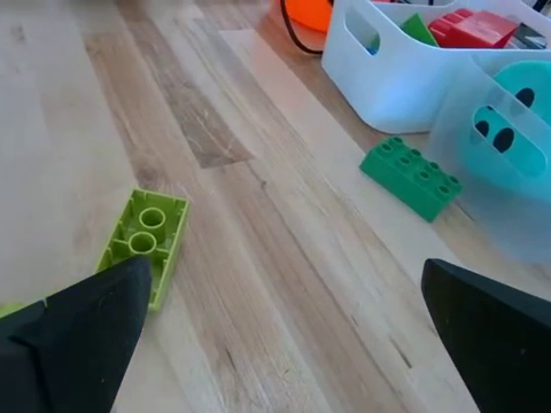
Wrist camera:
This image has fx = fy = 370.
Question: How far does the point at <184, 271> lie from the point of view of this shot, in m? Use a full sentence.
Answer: The point at <184, 271> lies at roughly 0.198 m from the camera.

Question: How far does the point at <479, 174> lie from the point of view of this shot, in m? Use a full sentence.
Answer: The point at <479, 174> lies at roughly 0.269 m from the camera.

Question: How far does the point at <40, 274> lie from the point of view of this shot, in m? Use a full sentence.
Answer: The point at <40, 274> lies at roughly 0.178 m from the camera.

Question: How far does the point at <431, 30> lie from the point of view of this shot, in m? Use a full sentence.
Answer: The point at <431, 30> lies at roughly 0.350 m from the camera.

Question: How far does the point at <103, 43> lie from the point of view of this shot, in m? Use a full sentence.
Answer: The point at <103, 43> lies at roughly 0.322 m from the camera.

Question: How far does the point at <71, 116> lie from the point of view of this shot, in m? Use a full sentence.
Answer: The point at <71, 116> lies at roughly 0.255 m from the camera.

